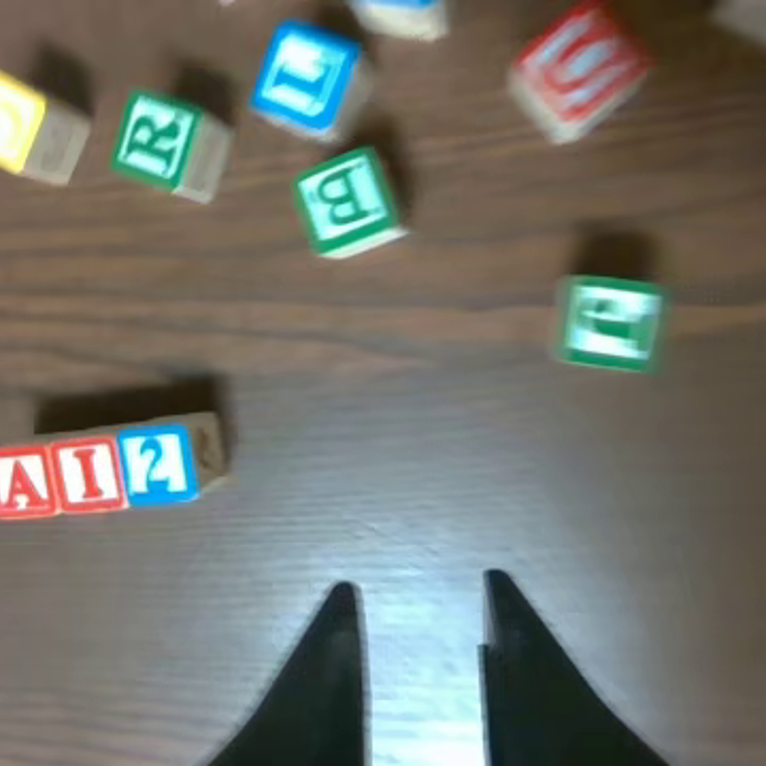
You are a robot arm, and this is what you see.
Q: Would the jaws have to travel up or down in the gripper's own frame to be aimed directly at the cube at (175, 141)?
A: Up
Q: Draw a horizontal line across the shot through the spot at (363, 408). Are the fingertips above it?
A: No
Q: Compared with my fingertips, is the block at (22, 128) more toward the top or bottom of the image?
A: Top
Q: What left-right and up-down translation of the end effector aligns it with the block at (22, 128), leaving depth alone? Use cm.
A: Left 14.5 centimeters; up 5.0 centimeters
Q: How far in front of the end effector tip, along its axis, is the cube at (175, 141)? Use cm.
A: About 19.2 centimeters
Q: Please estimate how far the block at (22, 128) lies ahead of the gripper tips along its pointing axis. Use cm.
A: About 20.2 centimeters
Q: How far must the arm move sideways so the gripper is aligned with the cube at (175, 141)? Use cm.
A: Left 8.4 centimeters
